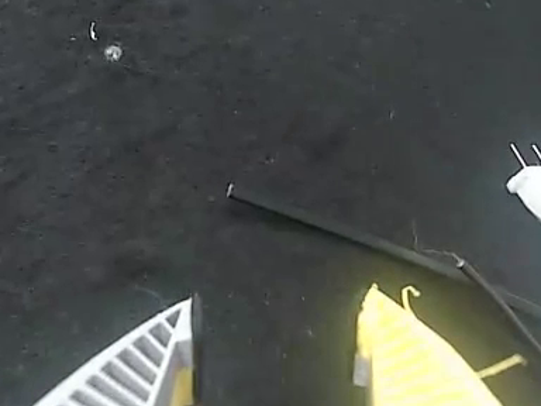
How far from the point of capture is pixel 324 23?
0.895ft

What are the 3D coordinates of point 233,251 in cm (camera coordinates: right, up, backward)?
(-1.2, -1.6, -20.8)

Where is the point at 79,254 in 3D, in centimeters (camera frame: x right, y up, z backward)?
(-5.7, -1.5, -19.2)

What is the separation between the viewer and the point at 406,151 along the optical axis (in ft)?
0.827

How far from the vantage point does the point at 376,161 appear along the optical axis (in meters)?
0.245

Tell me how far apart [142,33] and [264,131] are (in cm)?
5.9

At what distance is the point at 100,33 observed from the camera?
23.4cm

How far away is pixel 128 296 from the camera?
0.190 meters

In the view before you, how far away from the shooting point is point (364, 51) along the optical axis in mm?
272

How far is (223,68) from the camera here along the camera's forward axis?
0.244 metres

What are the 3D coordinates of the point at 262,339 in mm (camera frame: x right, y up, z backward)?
(-2, -42, -197)

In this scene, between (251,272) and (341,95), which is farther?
(341,95)

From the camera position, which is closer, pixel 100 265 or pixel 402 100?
pixel 100 265

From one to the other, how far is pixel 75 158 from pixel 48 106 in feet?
0.071

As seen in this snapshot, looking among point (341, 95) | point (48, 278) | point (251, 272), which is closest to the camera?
point (48, 278)

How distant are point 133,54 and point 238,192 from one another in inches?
2.61

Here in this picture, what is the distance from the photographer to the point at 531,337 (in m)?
0.216

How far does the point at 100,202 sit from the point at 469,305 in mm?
131

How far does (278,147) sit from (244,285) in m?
0.057

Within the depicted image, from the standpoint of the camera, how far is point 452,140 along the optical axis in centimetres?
26.3

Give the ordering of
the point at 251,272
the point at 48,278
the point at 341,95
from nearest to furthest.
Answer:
the point at 48,278 < the point at 251,272 < the point at 341,95

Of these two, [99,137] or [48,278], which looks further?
[99,137]

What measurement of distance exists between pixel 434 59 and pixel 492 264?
97 millimetres
